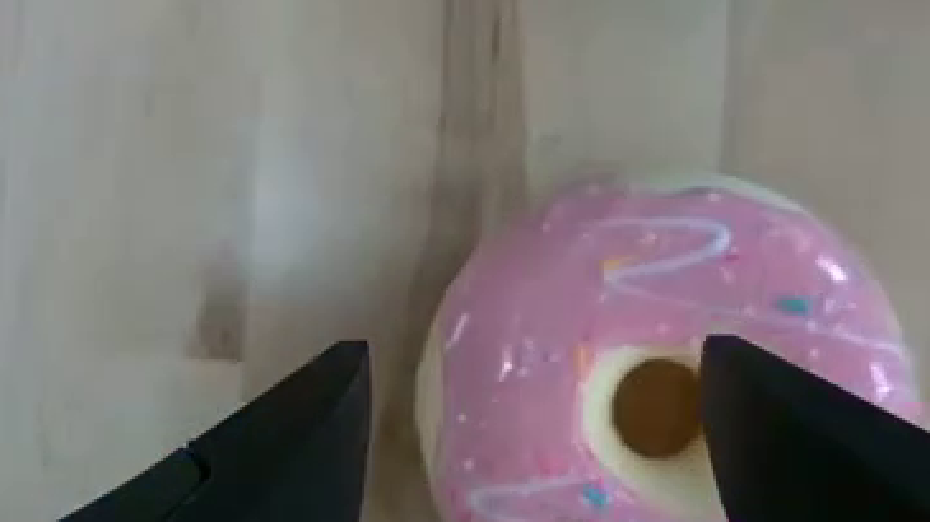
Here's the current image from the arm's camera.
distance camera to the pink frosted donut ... 137 mm.
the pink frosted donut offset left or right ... Right: 22 mm.
